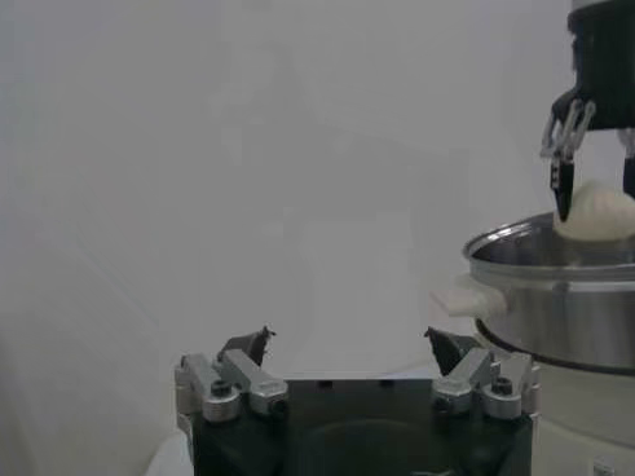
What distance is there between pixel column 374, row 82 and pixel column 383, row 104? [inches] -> Straight line: 1.4 inches.
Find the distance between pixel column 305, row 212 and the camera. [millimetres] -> It's 660 millimetres away.
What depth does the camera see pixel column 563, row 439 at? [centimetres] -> That's 33.2 centimetres.
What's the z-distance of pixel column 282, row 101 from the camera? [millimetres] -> Depth: 636 millimetres.
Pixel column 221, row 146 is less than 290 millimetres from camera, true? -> nope
